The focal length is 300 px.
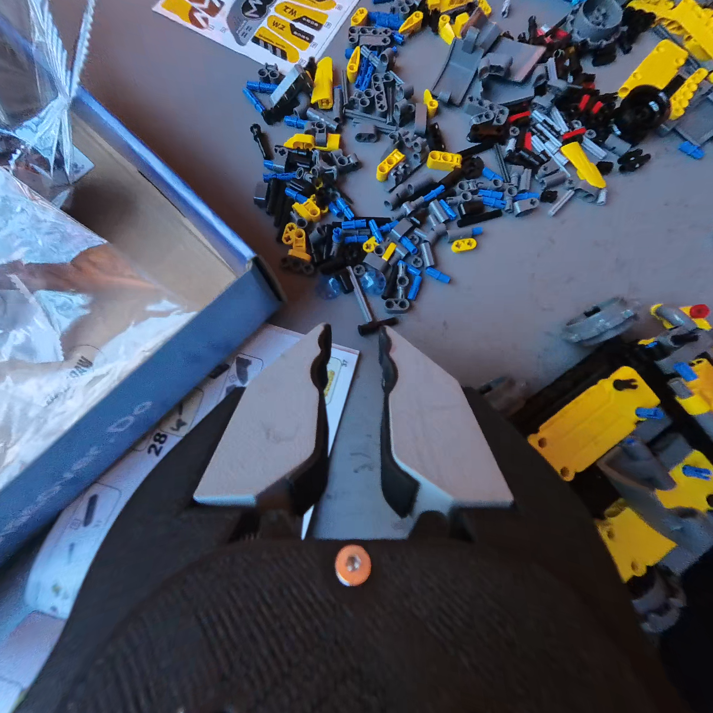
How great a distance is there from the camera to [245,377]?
182 mm

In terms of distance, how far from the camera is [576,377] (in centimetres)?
16.7

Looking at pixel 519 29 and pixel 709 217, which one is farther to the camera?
pixel 519 29

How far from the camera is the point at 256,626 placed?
4.3cm

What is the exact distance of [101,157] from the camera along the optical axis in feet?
0.657

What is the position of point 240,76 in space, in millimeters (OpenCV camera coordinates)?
(-85, -204, 218)

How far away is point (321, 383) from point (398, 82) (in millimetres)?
237

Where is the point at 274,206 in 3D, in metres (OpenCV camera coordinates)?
(-0.055, -0.099, 0.199)

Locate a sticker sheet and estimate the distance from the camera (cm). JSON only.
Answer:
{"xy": [262, 27], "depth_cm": 22.6}

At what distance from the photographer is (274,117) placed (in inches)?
8.27

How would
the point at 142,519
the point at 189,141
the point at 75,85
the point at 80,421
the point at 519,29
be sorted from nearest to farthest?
the point at 142,519
the point at 80,421
the point at 75,85
the point at 189,141
the point at 519,29

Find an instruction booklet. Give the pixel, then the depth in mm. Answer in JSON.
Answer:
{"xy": [162, 436], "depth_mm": 173}

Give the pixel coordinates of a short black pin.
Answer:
(376, 325)

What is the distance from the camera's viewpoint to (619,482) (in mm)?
122

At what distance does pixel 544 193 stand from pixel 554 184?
12 mm

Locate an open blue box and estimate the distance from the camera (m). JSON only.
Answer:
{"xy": [154, 366], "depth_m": 0.129}

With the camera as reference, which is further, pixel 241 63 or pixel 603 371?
pixel 241 63

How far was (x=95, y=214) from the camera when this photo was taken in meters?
0.194

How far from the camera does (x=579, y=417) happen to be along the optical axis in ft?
0.472

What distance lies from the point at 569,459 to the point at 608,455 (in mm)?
17

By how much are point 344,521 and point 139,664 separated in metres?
0.143
